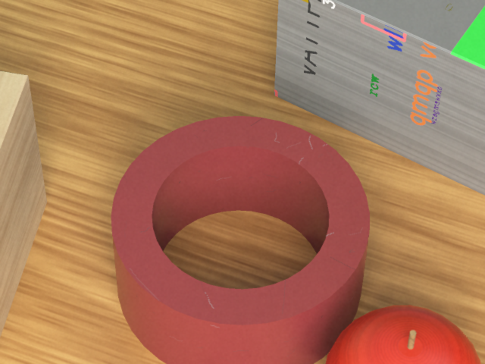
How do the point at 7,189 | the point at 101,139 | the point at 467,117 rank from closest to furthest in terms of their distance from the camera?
the point at 7,189
the point at 467,117
the point at 101,139

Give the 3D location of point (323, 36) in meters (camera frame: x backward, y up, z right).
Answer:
(-0.699, 0.067, 0.038)

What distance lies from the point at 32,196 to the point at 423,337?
0.194 meters

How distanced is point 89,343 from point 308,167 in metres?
0.123

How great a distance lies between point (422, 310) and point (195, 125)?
13.8 centimetres

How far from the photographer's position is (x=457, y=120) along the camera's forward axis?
0.689 m

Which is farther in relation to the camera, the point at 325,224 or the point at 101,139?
the point at 101,139

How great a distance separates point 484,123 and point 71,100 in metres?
0.206

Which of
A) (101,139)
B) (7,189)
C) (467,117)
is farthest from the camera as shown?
(101,139)

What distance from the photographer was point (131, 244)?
25.13 inches

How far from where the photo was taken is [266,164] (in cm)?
67.9

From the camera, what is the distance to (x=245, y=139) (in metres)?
0.674

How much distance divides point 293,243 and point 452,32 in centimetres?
12.1

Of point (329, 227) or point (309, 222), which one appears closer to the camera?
point (329, 227)

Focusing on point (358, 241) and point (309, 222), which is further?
point (309, 222)

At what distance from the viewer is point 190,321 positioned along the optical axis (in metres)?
0.620

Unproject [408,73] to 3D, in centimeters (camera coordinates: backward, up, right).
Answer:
(-68.5, 4.9, 7.5)

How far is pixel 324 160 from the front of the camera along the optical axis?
0.667m

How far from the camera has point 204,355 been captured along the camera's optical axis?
637 mm

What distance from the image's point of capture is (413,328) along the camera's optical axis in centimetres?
60.1

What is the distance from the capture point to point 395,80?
0.693 metres

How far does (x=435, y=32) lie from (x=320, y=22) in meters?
0.057

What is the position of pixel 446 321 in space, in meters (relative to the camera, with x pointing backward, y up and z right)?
(-0.612, -0.056, 0.083)
